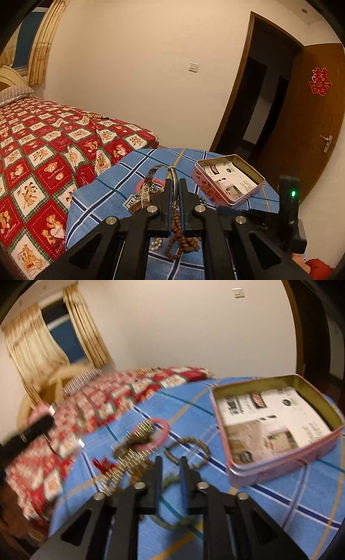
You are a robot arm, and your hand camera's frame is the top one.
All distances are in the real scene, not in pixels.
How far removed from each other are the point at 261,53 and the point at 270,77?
0.614 metres

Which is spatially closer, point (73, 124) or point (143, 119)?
point (73, 124)

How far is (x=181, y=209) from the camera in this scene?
8.2 centimetres

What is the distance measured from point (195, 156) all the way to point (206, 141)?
106.6cm

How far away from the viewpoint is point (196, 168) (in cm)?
33.7

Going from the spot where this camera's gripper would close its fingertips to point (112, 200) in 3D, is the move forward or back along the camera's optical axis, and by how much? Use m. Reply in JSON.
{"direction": "forward", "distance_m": 0.078}

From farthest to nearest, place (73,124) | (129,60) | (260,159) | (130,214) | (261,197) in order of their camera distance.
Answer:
(260,159) > (129,60) > (73,124) > (261,197) > (130,214)

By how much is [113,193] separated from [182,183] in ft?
0.571

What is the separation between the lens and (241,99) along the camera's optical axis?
2547 mm

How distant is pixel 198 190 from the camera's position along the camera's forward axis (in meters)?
0.320

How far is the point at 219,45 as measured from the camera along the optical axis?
99.1cm

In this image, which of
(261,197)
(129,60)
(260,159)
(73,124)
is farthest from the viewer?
(260,159)

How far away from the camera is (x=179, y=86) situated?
125.3 centimetres

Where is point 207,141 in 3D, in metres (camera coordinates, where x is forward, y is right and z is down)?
(1.470, 0.379, -0.075)

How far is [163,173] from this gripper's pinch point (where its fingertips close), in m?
0.208

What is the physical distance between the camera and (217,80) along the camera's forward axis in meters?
1.165

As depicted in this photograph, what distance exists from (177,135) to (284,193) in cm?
140.0

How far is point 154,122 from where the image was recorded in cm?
146.0

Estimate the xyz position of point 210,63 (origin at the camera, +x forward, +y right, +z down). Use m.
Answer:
(1.101, 0.363, -0.859)

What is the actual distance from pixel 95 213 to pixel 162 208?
158 mm

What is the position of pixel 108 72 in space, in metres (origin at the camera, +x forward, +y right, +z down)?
(1.261, -0.784, -0.906)

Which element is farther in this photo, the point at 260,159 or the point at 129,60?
the point at 260,159

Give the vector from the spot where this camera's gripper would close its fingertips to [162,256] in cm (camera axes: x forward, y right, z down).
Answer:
(2.2, -1.7, 13.0)

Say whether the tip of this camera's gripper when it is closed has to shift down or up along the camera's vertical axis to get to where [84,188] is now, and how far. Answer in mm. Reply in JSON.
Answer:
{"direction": "down", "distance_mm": 38}

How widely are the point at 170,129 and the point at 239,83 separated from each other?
92.2cm

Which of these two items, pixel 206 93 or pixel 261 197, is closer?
pixel 261 197

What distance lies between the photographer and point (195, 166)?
34.0cm
